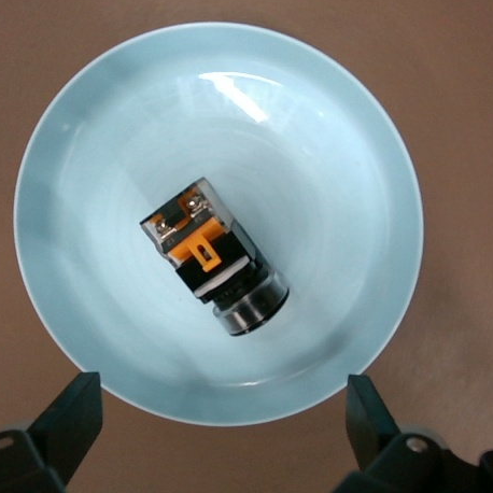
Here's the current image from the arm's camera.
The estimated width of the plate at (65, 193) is 7 in.
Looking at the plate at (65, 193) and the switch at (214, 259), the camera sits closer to the switch.
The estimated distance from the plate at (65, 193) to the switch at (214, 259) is 3 in.
